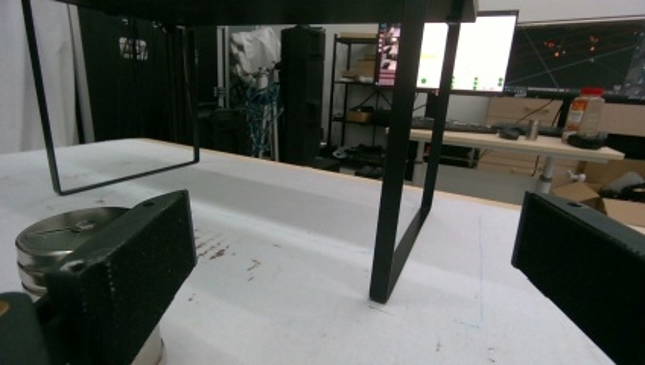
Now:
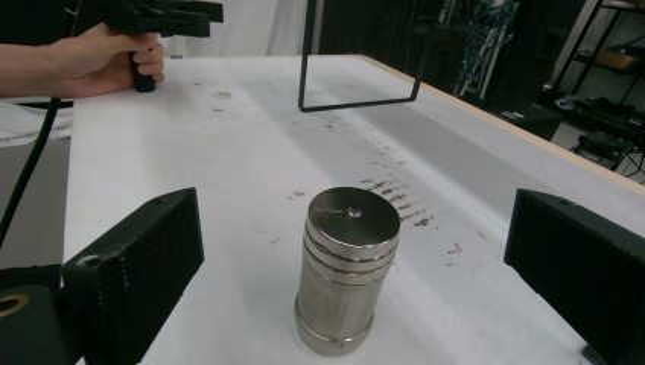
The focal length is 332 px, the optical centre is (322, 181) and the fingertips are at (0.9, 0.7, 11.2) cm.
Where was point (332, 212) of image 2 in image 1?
[54, 230]
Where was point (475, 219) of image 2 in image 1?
[269, 236]
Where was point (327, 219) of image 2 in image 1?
[45, 239]
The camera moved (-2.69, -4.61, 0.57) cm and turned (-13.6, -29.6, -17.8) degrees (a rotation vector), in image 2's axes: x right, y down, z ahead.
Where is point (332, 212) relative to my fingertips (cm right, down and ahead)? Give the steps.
In image 1: (54, 230)
Lens distortion: small
With the camera's turn undone = (54, 230) rotated by (13.6, 29.6, 17.8) degrees = (273, 104)
Parallax in y = 104 - 212 = -108 px
Pixels from centre = 104 - 181 = -77 px
Depth = (focal length * move down - pixels from centre * move ahead) / parallax = (332 * (-4.61) - (-77) * 0.57) / (-108) = (-1530.52 - (-43.89)) / (-108) = -1486.63 / (-108) = 13.8 cm
Right of the camera = (x - centre x) * depth / focal length = (332 - 322) * 13.8 / 332 = 0.4 cm
Down from the camera = (y - centre y) * depth / focal length = (212 - 181) * 13.8 / 332 = 1.3 cm
From the fingertips = (right, down, depth) - fingertips = (0.4, 1.3, 13.8) - (0.9, 0.7, 11.2) = (-0.5, 0.6, 2.6) cm
If I closed now, would that point be between the fingertips? no
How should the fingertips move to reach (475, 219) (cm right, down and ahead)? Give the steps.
In image 1: (269, 236)
Lens distortion: small
With the camera's turn undone = (269, 236) rotated by (13.6, 29.6, 17.8) degrees = (441, 165)
Parallax in y = 165 - 219 = -54 px
Pixels from centre = 165 - 181 = -16 px
Depth = (focal length * move down - pixels from centre * move ahead) / parallax = (332 * (-4.61) - (-16) * 0.57) / (-54) = (-1530.52 - (-9.12)) / (-54) = -1521.4 / (-54) = 28.2 cm
Right of the camera = (x - centre x) * depth / focal length = (475 - 322) * 28.2 / 332 = 13.0 cm
Down from the camera = (y - centre y) * depth / focal length = (219 - 181) * 28.2 / 332 = 3.2 cm
From the fingertips = (right, down, depth) - fingertips = (13.0, 3.2, 28.2) - (0.9, 0.7, 11.2) = (12.1, 2.5, 17.0) cm
If I closed now, would that point be between the fingertips? no
